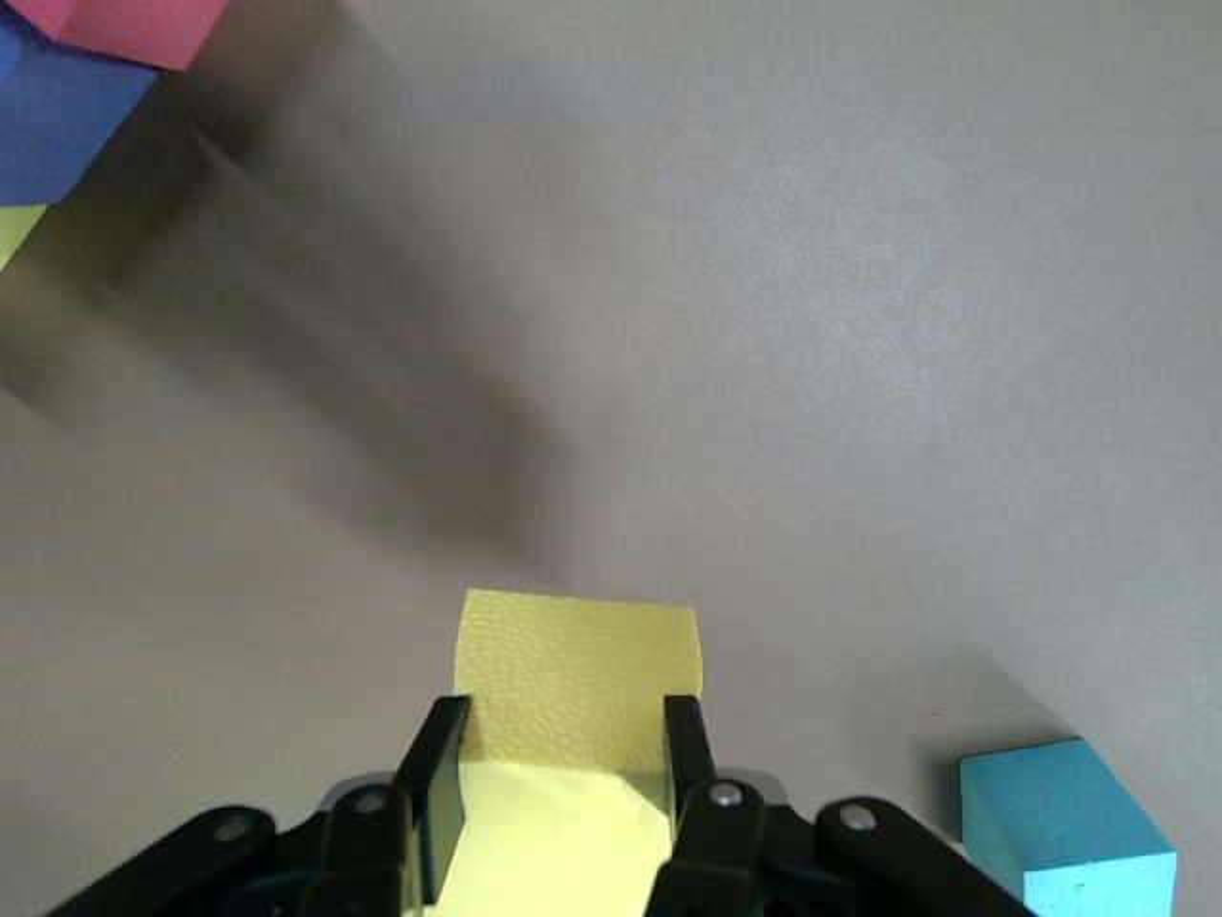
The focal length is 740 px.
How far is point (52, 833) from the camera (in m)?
0.365
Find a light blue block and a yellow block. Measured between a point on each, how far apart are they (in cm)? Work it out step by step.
Light blue block: pixel (1064, 828), depth ≈ 30.3 cm
Yellow block: pixel (577, 698), depth ≈ 15.8 cm
Gap in the image plane ≈ 21.9 cm
Depth gap = 30.3 - 15.8 = 14.5 cm
Distance = √(gap in the image plane² + depth gap²) = √(21.9² + 14.5²) = 26.3 cm
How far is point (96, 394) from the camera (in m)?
0.278
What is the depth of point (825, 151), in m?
0.246
